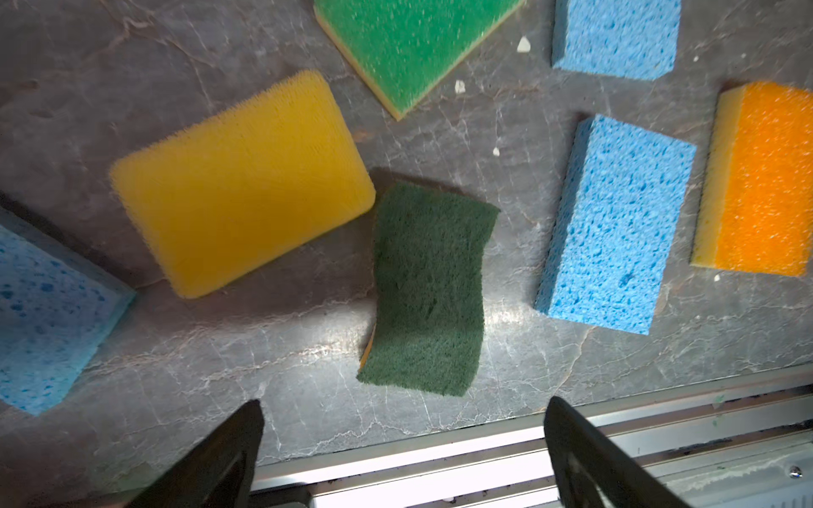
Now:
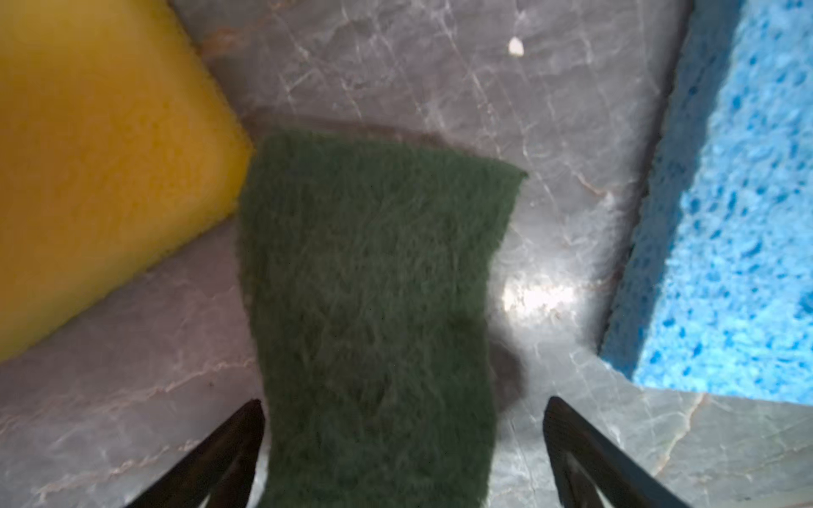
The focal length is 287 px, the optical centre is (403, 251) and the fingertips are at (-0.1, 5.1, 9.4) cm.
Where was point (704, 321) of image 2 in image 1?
[579, 286]
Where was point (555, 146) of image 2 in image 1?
[513, 198]
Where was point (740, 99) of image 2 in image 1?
[588, 186]
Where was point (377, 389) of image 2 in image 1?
[429, 306]
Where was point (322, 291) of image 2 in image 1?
[409, 255]
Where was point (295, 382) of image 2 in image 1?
[393, 299]
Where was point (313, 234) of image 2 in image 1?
[408, 229]
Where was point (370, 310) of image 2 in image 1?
[430, 266]
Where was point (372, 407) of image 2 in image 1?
[426, 315]
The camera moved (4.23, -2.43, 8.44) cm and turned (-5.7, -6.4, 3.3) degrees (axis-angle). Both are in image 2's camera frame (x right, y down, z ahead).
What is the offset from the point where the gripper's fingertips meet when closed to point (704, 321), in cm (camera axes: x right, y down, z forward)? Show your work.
Same point in image 1: (579, 286)
Lens distortion: small
With the camera's turn undone = (579, 286) rotated by (5.7, 6.4, -3.3) degrees = (626, 247)
Parallax in x = 626 − 704 = -78 px
Pixels from centre = 626 − 403 = 223 px
Depth = (focal length × move right − pixels from centre × move ahead) ÷ parallax = (287 × 4.23 − 223 × 8.44) ÷ (-78) = (1214.01 − 1882.12) ÷ (-78) = -668.11 ÷ (-78) = 8.6 cm
Right of the camera = (x − centre x) × depth ÷ focal length = (704 − 403) × 8.6 ÷ 287 = 9.0 cm
Down from the camera = (y − centre y) × depth ÷ focal length = (321 − 251) × 8.6 ÷ 287 = 2.1 cm
Offset = (right, down, depth) − fingertips = (9.0, 2.1, 8.6) − (-0.1, 5.1, 9.4) = (9.1, -3.0, -0.8) cm
Is that point where the fingertips would close? no
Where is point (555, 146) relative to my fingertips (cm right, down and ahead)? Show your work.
Same point in image 1: (513, 198)
Lens distortion: small, but non-square pixels can throw off triangulation
Depth by eye ≈ 9.1 cm
Right of the camera ≈ 4.8 cm
Down from the camera ≈ -3.1 cm
Offset = (right, down, depth) − fingertips = (4.8, -3.1, 9.1) − (-0.1, 5.1, 9.4) = (4.9, -8.2, -0.3) cm
Is that point where the fingertips would close? no
